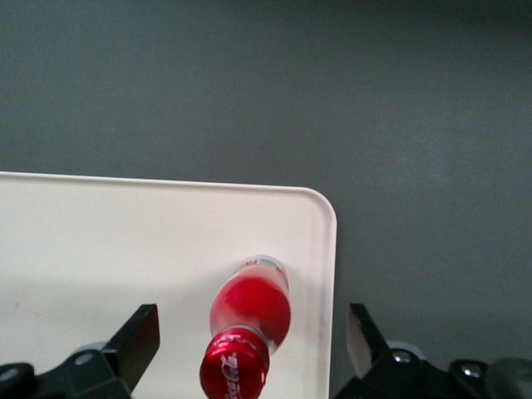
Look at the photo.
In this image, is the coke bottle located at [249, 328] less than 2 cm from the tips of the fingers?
yes
